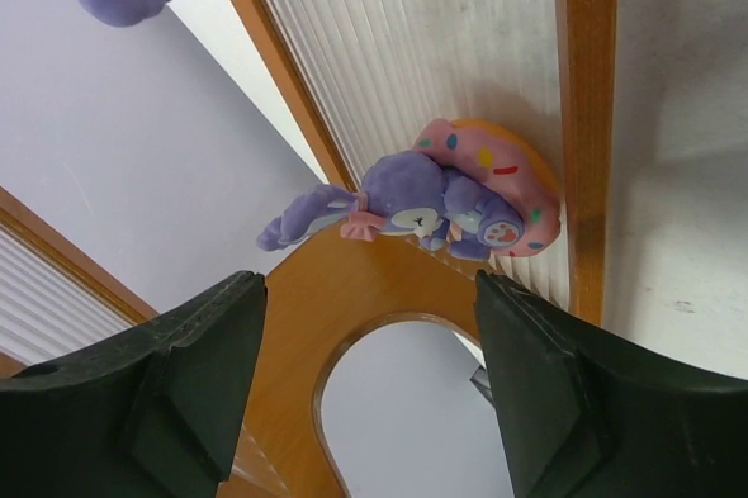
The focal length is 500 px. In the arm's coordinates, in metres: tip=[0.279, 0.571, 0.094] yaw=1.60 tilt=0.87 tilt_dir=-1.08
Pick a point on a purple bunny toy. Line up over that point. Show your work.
Purple bunny toy: at (416, 197)
Where the gripper would land: (476, 152)
Error right in the picture: about -0.004 m
Error up in the picture: about -0.010 m
Picture right, in the arm's axes = (cos(yaw), sin(yaw)) = (cos(1.60), sin(1.60)) = (-0.029, 1.000)
Picture up, in the arm's axes = (-sin(yaw), cos(yaw)) = (-1.000, -0.029)
Move = error right * picture right + error up * picture up = -0.004 * (-0.029, 1.000) + (-0.010) * (-1.000, -0.029) = (0.010, -0.004) m
Target = tip + move = (0.279, 0.571) + (0.010, -0.004) = (0.289, 0.567) m
Distance to move = sqrt(0.010^2 + (-0.004)^2) = 0.011 m
Lined up already (within 0.02 m)? 0.011 < 0.02, so yes
